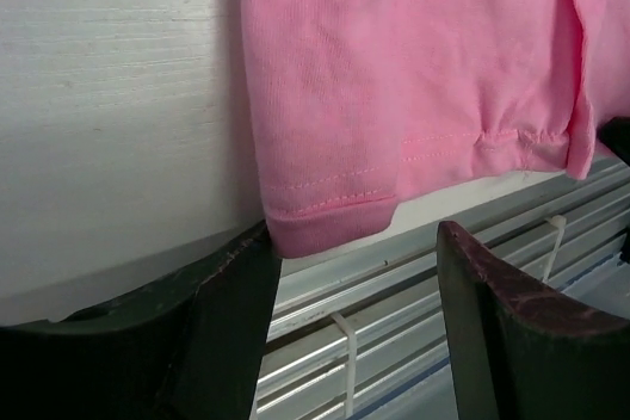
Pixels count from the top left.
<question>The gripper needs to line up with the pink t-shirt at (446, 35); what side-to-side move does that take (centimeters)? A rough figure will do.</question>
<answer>Right: 3 cm</answer>
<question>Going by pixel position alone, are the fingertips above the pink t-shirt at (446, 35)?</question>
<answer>No</answer>
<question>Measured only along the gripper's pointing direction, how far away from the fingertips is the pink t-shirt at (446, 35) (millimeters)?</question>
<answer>Roughly 51 mm</answer>
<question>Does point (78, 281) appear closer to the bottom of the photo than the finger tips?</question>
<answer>Yes</answer>
